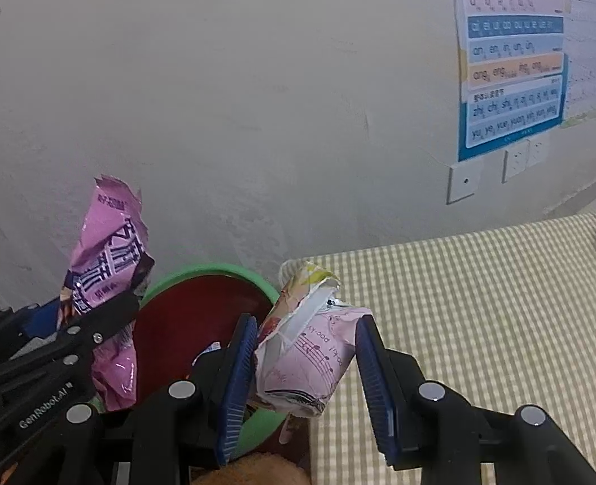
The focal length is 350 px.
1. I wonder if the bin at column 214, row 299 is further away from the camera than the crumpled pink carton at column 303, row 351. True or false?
True.
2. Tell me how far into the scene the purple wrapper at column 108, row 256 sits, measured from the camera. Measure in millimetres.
Roughly 175 mm.
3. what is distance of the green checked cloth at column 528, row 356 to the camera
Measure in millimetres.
Roughly 270 mm.
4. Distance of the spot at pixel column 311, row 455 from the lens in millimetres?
Roughly 256 mm.
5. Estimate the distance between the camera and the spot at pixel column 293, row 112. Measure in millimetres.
Roughly 463 mm.
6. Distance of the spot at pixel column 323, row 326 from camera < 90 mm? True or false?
False.
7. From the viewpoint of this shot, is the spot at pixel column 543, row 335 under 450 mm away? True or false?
True.
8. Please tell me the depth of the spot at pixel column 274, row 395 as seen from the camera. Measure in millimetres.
Roughly 108 mm.
